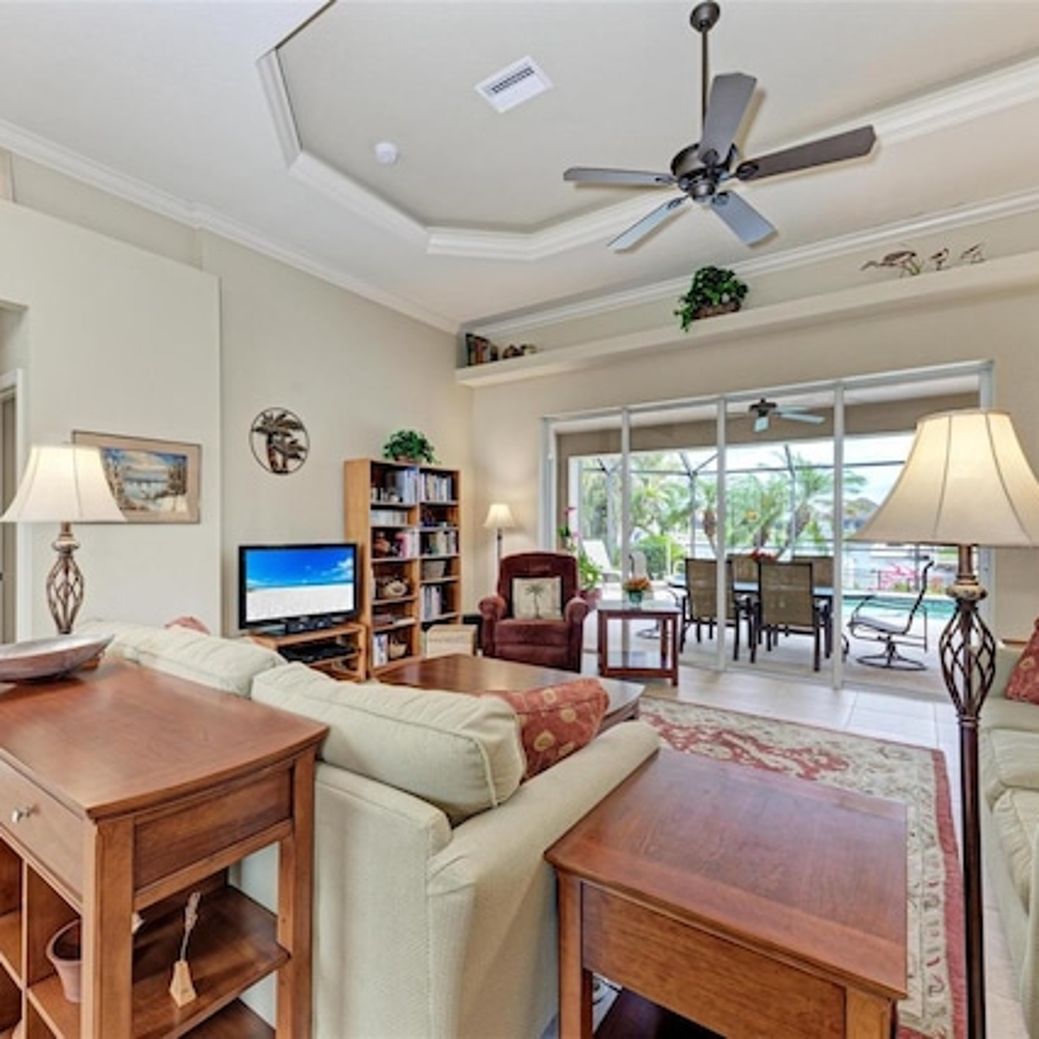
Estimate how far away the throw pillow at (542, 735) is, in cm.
147.5
